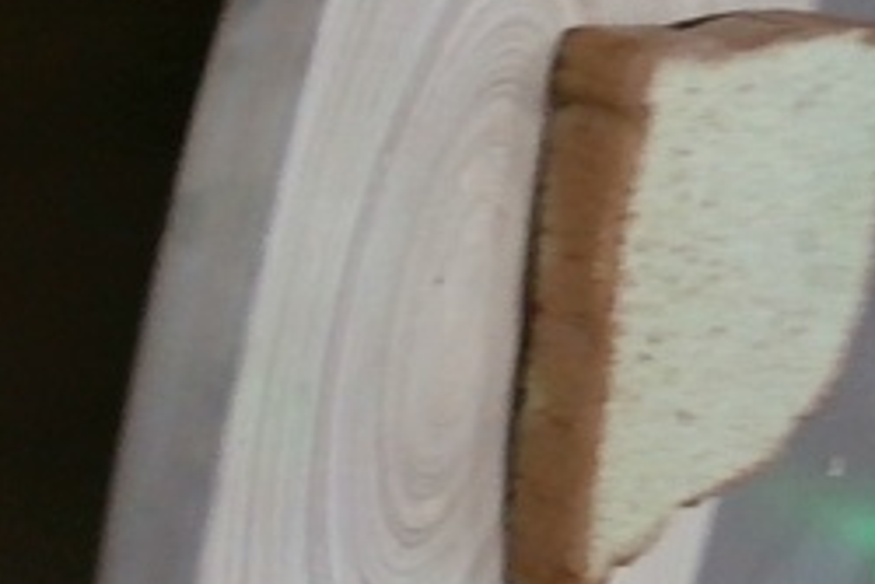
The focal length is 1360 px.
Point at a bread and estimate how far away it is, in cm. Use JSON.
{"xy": [726, 148], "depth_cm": 24.0}
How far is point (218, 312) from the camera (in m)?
0.11
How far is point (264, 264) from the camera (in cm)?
10.7
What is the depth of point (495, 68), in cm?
20.1
